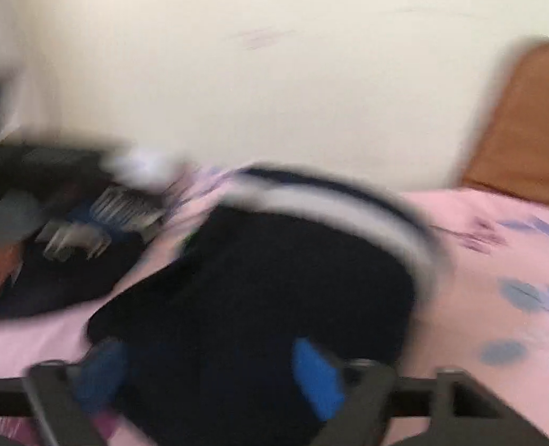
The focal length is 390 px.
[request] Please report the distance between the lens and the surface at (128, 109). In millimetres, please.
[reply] 623
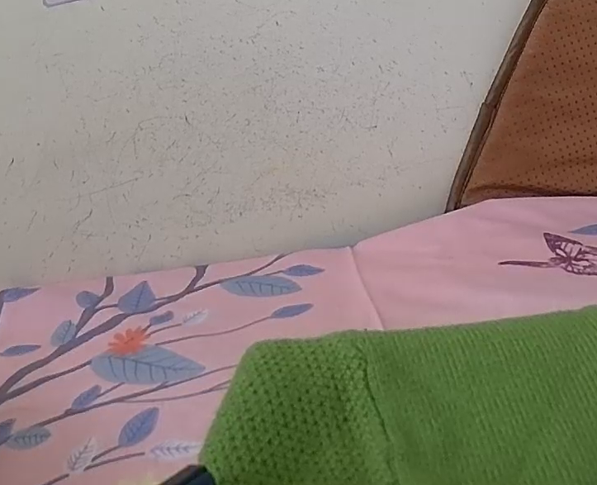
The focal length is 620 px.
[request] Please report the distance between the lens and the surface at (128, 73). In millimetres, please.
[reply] 391
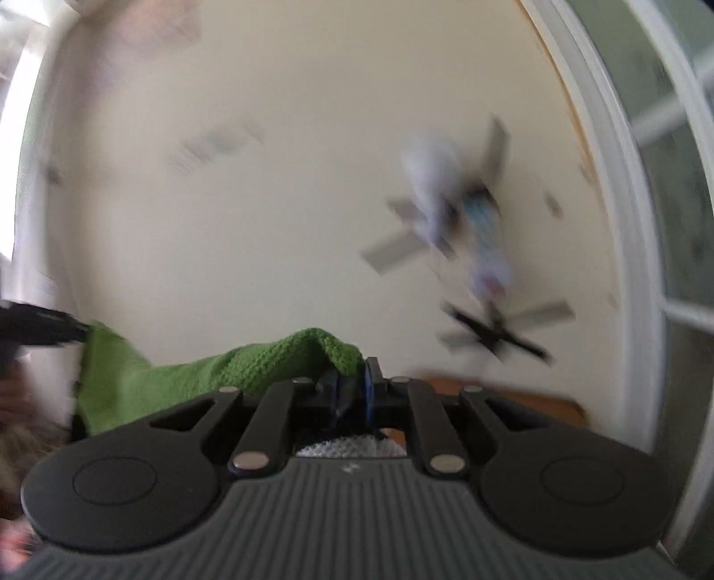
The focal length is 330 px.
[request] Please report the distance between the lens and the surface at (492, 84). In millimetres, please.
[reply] 510
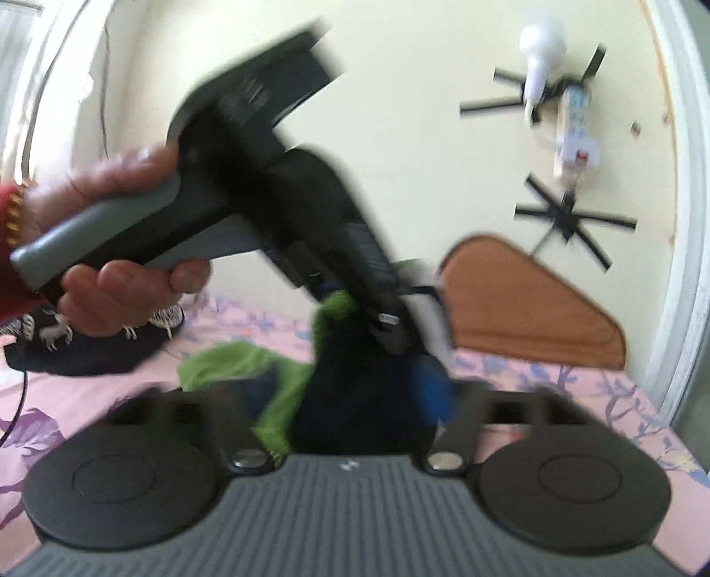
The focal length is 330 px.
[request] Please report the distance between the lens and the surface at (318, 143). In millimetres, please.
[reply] 548
